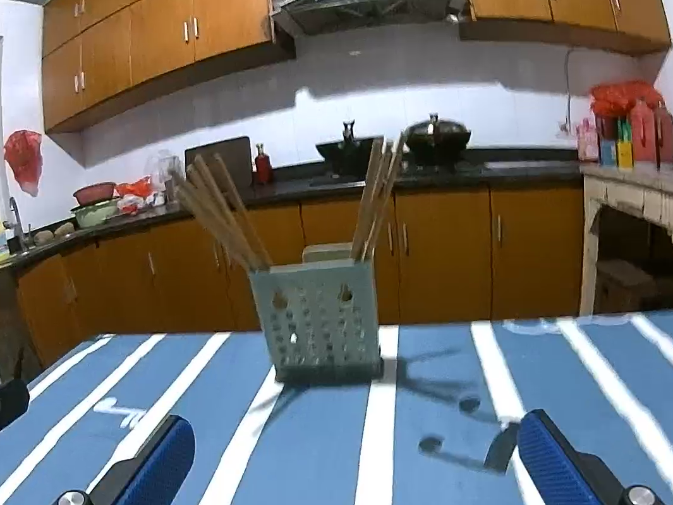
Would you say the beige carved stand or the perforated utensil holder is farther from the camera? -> beige carved stand
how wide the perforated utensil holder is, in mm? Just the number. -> 128
